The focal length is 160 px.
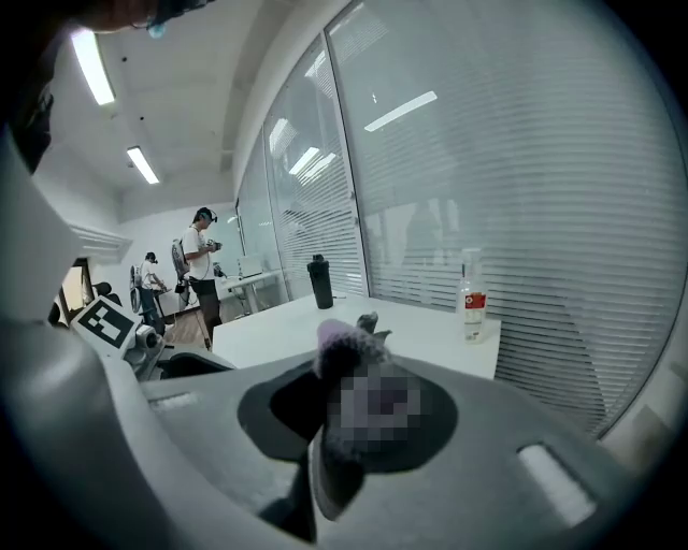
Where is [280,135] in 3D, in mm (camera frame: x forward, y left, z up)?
(1009, 522, 1065)

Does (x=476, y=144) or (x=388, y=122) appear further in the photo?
(x=388, y=122)

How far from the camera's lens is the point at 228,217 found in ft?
10.24

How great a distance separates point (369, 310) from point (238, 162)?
3.33 m

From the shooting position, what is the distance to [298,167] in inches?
35.59

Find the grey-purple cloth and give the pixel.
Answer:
[346,349]

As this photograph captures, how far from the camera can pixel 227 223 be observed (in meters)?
3.11

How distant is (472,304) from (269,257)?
1908 mm

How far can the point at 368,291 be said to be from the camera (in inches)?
26.66

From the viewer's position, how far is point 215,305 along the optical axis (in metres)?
1.59

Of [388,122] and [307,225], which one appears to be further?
[307,225]

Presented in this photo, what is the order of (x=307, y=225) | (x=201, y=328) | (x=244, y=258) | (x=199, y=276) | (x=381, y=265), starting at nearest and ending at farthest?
1. (x=381, y=265)
2. (x=307, y=225)
3. (x=199, y=276)
4. (x=244, y=258)
5. (x=201, y=328)

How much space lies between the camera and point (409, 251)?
20.51 inches

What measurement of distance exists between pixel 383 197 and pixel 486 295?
44.1 cm

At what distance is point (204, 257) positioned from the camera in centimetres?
141.8

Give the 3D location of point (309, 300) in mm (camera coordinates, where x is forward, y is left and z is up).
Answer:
(751, 176, -139)

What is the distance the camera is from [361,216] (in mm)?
630

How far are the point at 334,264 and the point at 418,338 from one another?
0.57 metres
